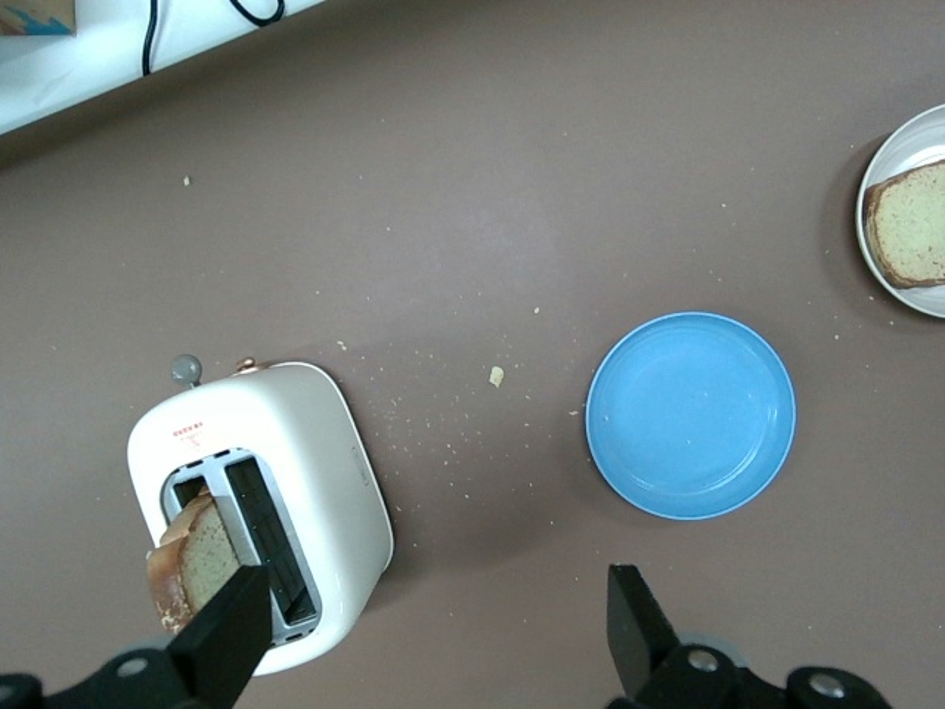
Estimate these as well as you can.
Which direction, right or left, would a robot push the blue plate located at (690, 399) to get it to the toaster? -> Left.
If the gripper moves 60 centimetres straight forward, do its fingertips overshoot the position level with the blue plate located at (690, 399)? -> Yes.
